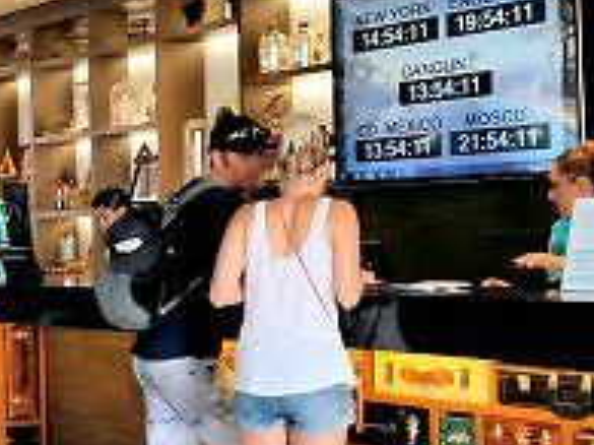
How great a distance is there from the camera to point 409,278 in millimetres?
8971

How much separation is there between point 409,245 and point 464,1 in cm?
136

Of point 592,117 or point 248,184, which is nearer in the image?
point 248,184

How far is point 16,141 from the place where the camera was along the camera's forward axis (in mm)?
13148

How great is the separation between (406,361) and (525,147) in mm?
3405

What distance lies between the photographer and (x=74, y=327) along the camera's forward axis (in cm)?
661

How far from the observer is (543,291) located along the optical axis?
5.20 meters

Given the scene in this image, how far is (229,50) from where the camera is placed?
10.6 metres

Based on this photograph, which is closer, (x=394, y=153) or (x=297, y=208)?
(x=297, y=208)

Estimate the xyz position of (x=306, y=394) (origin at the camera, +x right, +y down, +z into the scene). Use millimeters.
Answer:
(22, 459, 4488)

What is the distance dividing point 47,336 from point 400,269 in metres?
2.51

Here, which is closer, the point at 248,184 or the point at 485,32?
the point at 248,184

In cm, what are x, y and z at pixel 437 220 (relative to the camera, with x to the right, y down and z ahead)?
(71, -1, 872)

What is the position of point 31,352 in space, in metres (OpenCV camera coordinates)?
(-1.14, 0.56, 7.11)

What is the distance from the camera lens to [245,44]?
9.93 meters

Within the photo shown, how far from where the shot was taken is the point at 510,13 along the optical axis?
805 cm

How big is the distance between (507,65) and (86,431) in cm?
275

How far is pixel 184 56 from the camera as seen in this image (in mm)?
10769

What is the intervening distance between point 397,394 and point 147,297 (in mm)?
786

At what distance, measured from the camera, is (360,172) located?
898 cm

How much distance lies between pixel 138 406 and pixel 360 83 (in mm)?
3023
